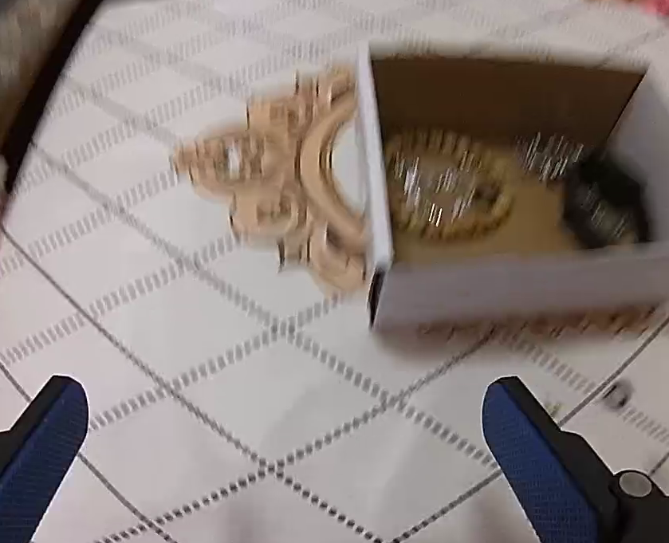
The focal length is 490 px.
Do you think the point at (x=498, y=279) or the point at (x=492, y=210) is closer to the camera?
the point at (x=498, y=279)

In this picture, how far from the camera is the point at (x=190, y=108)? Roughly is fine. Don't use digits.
thirty centimetres

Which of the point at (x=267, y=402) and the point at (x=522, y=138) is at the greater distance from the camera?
the point at (x=522, y=138)

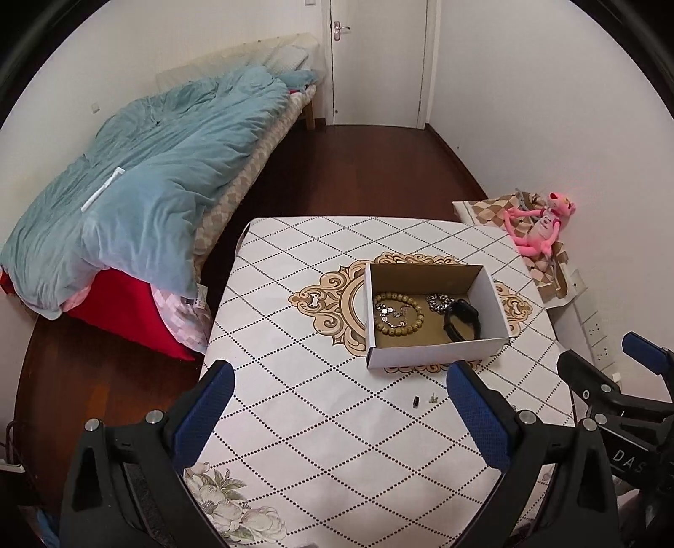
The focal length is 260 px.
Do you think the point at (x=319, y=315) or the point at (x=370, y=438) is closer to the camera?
the point at (x=370, y=438)

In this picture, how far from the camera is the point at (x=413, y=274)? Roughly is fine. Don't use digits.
thirty-five centimetres

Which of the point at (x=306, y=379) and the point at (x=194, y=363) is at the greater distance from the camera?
the point at (x=194, y=363)

